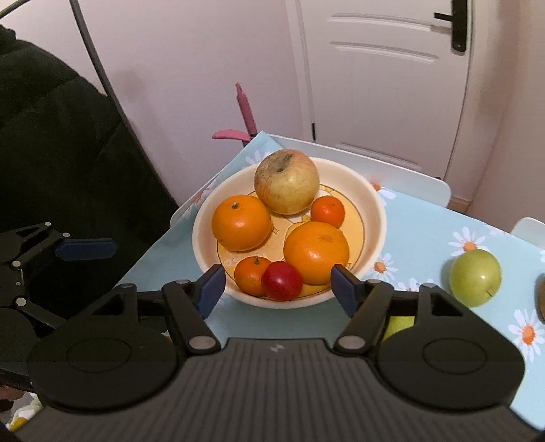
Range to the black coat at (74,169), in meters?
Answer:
roughly 0.350 meters
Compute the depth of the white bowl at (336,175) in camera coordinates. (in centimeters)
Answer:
roughly 30.1 centimeters
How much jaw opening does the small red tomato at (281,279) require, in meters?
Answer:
roughly 0.032 meters
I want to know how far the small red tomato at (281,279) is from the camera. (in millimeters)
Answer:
roughly 190 millimeters
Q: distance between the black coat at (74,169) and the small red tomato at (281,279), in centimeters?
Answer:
roughly 42.4 centimeters
